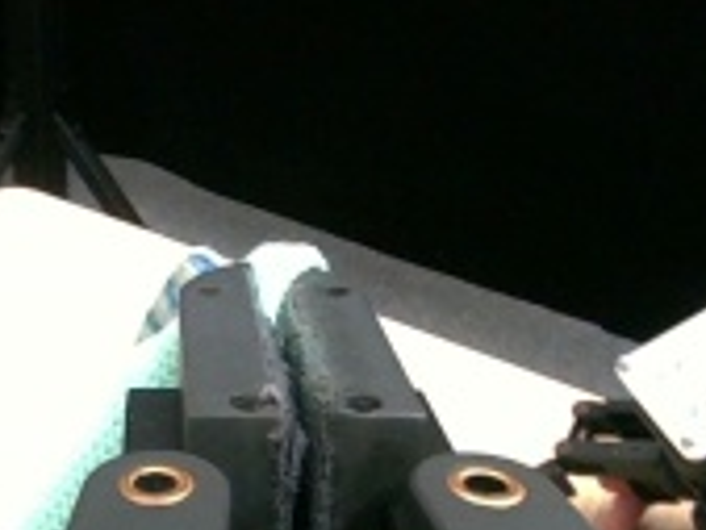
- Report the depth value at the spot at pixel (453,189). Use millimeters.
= 1578
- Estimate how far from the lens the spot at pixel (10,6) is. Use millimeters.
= 1544
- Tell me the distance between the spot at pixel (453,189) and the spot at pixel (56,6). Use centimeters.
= 76.6
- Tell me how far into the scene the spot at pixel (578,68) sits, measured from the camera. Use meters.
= 1.406
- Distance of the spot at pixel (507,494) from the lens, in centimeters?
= 7.3
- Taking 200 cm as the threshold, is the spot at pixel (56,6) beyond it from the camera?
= nope
